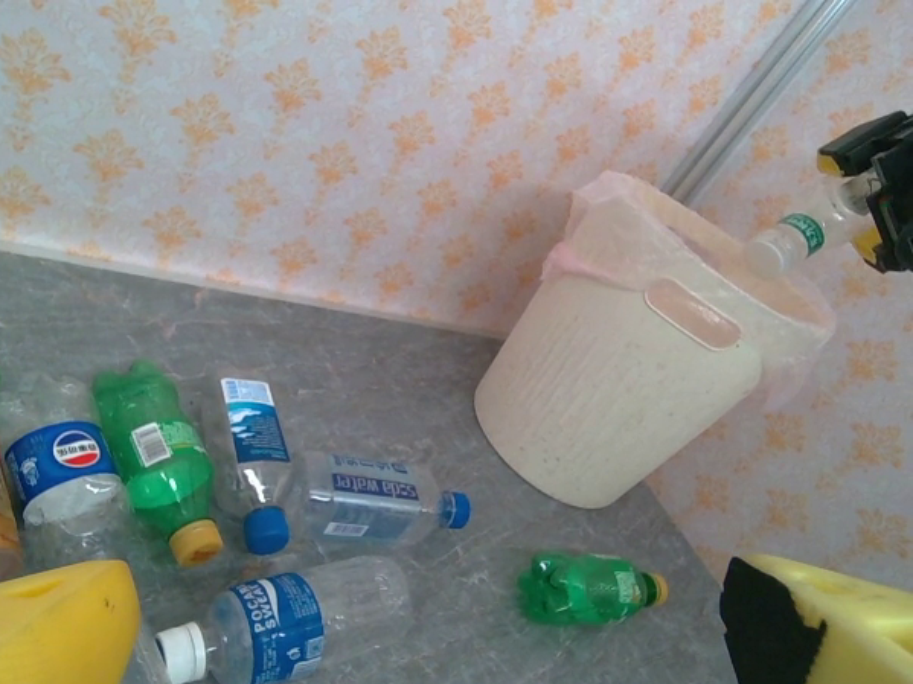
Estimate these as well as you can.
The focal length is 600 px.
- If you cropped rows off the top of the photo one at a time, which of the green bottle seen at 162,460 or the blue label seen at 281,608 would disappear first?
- the green bottle
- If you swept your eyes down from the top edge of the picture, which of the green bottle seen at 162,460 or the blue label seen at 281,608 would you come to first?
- the green bottle
